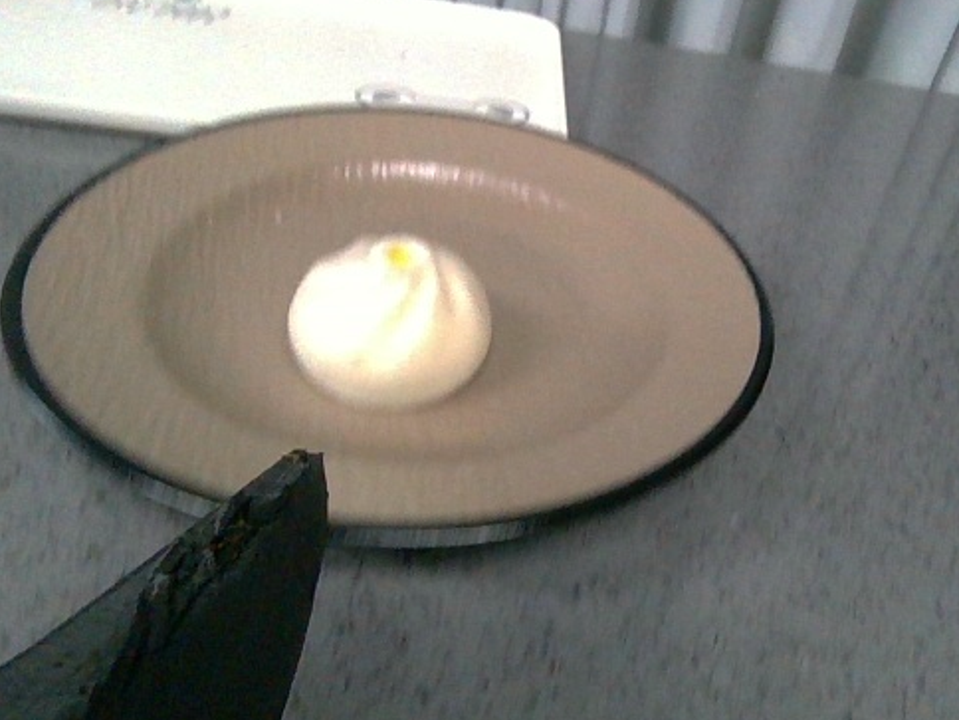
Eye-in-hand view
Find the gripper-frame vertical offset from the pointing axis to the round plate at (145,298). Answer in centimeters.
It's 4.3cm down.
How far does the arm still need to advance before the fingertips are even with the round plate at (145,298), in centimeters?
Approximately 11.9cm.
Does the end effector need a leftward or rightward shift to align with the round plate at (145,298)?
Hmm, left.
